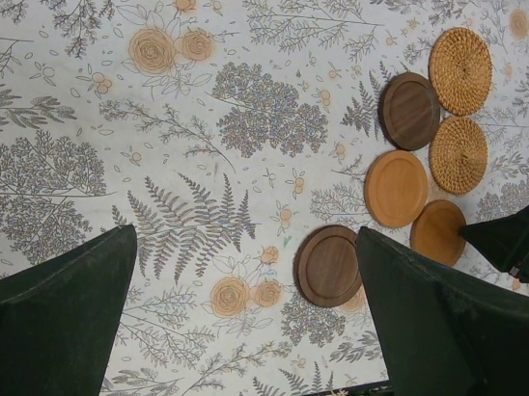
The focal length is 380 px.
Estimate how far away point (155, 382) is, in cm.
34.5
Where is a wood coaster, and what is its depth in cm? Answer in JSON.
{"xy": [396, 181], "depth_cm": 43.3}
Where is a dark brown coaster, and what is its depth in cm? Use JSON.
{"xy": [327, 268], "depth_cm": 40.4}
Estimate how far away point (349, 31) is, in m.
0.40
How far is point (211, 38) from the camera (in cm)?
34.7
